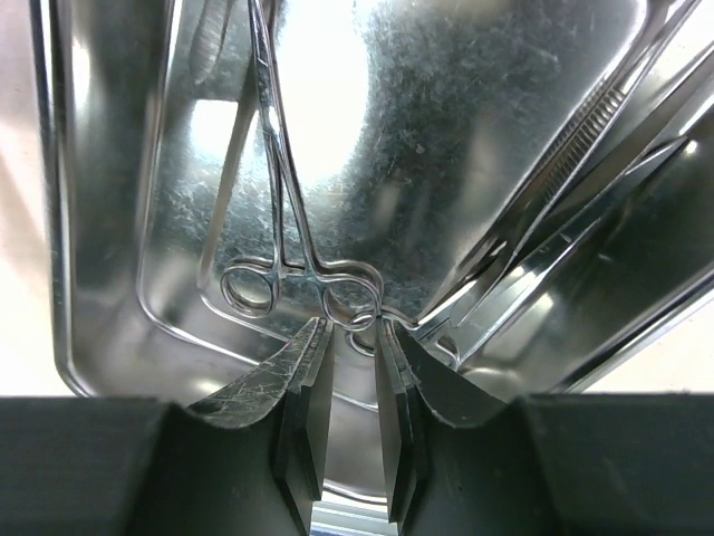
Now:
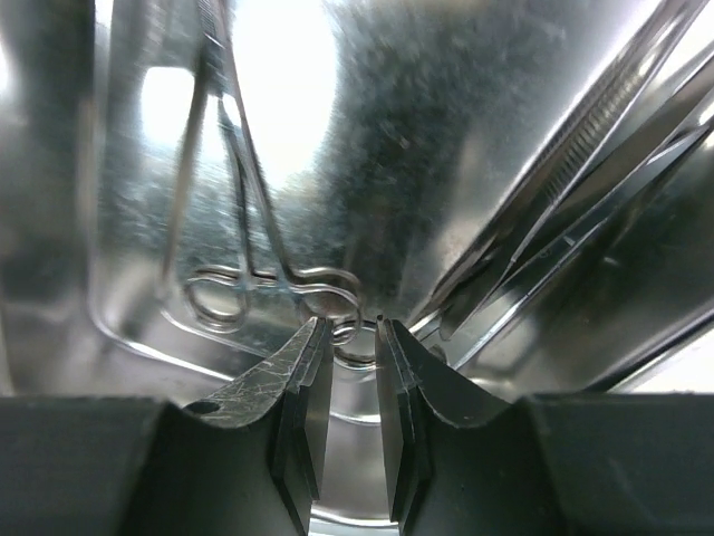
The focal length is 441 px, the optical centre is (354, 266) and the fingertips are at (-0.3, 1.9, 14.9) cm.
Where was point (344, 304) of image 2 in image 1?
[364, 293]
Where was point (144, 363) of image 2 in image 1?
[182, 346]
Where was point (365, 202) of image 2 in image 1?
[385, 201]
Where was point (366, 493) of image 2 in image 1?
[379, 475]
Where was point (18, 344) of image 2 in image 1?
[80, 324]
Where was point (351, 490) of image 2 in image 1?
[366, 472]
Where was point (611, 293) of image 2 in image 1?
[605, 285]
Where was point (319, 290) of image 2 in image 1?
[343, 279]
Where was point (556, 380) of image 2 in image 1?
[555, 366]
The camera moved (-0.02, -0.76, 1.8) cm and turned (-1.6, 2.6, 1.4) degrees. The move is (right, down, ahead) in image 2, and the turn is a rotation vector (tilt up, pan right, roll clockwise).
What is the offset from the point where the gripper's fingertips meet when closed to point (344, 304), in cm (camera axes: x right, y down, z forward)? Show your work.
Same point in image 1: (364, 293)
Lens distortion: small
With the camera's turn undone = (364, 293) rotated by (1.6, -2.6, -1.4) degrees = (344, 281)
Disparity in y = 281 − 304 = -23 px
Pixels from centre = 281 − 266 = 15 px
Depth = (focal length × move down − pixels from centre × move ahead) ÷ disparity = (441 × (-0.76) − 15 × 1.8) ÷ (-23) = (-335.16 − 27) ÷ (-23) = -362.16 ÷ (-23) = 15.7 cm
Right of the camera = (x − centre x) × depth ÷ focal length = (344 − 354) × 15.7 ÷ 441 = -0.4 cm
Down from the camera = (y − centre y) × depth ÷ focal length = (304 − 266) × 15.7 ÷ 441 = 1.4 cm
From the fingertips = (right, down, depth) − fingertips = (-0.4, 1.4, 15.7) − (-0.3, 1.9, 14.9) = (-0.1, -0.5, 0.8) cm
If I closed now, would that point be between the fingertips? maybe
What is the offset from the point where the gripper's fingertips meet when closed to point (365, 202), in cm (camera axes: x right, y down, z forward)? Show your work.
Same point in image 1: (385, 201)
Lens distortion: small
With the camera's turn undone = (385, 201) rotated by (1.6, -2.6, -1.4) degrees = (363, 188)
Disparity in y = 188 − 202 = -14 px
Pixels from centre = 188 − 266 = -78 px
Depth = (focal length × move down − pixels from centre × move ahead) ÷ disparity = (441 × (-0.76) − (-78) × 1.8) ÷ (-14) = (-335.16 − (-140.4)) ÷ (-14) = -194.76 ÷ (-14) = 13.9 cm
Right of the camera = (x − centre x) × depth ÷ focal length = (365 − 354) × 13.9 ÷ 441 = 0.3 cm
Down from the camera = (y − centre y) × depth ÷ focal length = (202 − 266) × 13.9 ÷ 441 = -2.0 cm
From the fingertips = (right, down, depth) − fingertips = (0.3, -2.0, 13.9) − (-0.3, 1.9, 14.9) = (0.6, -3.9, -1.0) cm
If I closed now, would that point be between the fingertips? no
